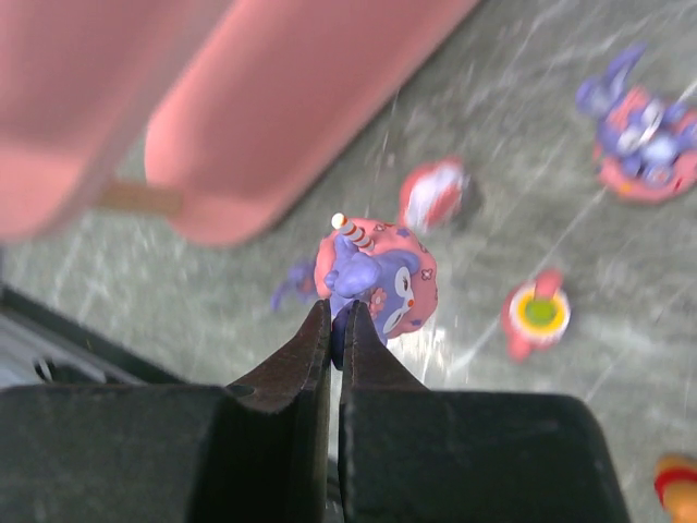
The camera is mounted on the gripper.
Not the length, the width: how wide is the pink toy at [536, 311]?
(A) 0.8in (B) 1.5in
(B)
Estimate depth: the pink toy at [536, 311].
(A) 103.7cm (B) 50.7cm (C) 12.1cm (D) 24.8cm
(D)
